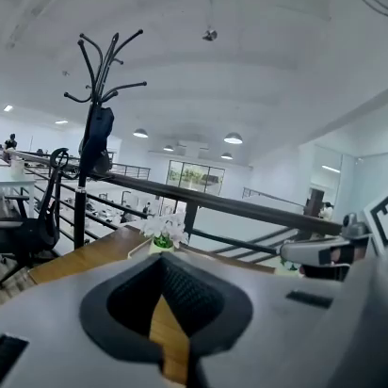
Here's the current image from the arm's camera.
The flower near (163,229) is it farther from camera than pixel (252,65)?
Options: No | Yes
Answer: No
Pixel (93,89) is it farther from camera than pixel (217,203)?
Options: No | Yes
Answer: No
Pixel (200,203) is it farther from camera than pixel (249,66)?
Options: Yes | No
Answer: No
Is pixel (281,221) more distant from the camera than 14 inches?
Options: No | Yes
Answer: Yes
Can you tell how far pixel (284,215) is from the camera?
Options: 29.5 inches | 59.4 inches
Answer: 29.5 inches
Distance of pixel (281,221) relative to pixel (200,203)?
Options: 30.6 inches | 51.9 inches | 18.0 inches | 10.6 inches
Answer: 18.0 inches
